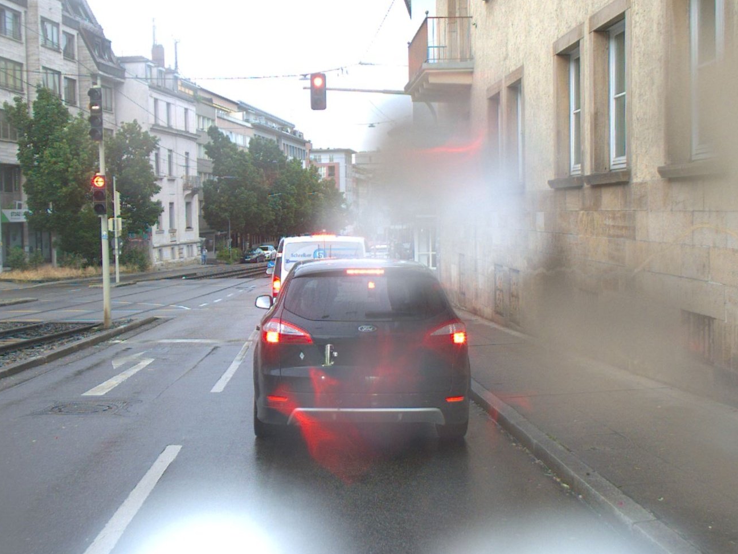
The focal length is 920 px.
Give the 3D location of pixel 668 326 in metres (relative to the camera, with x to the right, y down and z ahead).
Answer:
(3.11, 0.49, 9.67)

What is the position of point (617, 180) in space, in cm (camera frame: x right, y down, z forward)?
(298, -110, 1111)

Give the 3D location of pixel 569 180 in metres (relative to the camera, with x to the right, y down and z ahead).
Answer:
(2.75, -1.26, 12.71)

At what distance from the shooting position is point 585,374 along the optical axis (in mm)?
10341

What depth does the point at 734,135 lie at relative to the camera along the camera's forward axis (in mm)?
8039

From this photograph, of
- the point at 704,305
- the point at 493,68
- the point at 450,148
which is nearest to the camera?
the point at 704,305

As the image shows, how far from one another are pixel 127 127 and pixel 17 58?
15.1m

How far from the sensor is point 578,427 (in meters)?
7.55

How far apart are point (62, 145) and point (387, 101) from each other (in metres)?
31.7

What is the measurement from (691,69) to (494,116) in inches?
376

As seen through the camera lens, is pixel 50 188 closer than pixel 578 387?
No

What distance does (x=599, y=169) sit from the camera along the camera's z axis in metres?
11.8

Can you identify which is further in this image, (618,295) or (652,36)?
(618,295)

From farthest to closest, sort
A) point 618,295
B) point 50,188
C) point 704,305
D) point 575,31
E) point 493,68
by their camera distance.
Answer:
point 50,188, point 493,68, point 575,31, point 618,295, point 704,305

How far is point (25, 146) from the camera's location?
55.0 m

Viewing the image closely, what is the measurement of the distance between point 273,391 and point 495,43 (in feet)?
41.7

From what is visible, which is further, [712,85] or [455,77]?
[455,77]

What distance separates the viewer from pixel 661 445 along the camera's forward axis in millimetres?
6666

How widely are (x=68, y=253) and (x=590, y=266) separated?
50670mm

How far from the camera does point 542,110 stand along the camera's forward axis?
14.6 meters

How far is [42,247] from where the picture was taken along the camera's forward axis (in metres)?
62.8

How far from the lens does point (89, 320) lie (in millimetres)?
23861

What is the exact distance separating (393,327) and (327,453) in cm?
103
